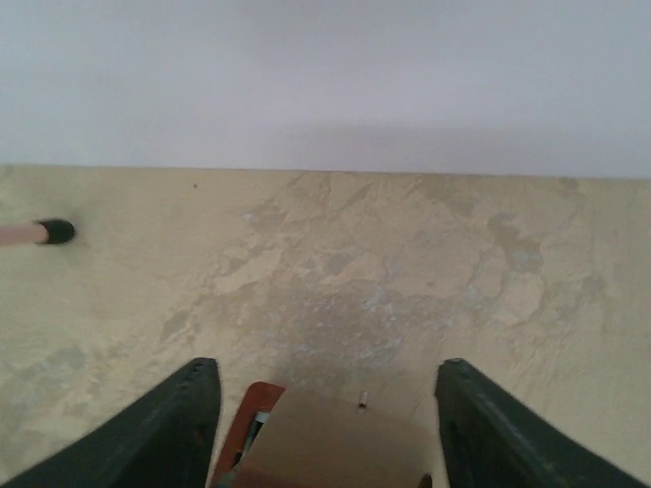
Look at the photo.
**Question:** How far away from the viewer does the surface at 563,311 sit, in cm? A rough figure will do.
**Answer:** 25cm

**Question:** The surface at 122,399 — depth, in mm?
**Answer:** 240mm

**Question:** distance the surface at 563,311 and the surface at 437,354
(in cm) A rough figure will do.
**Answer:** 9cm

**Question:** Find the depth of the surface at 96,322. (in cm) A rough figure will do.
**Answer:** 26cm

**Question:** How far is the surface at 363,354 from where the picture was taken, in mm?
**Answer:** 245mm

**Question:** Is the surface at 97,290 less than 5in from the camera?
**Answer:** nope

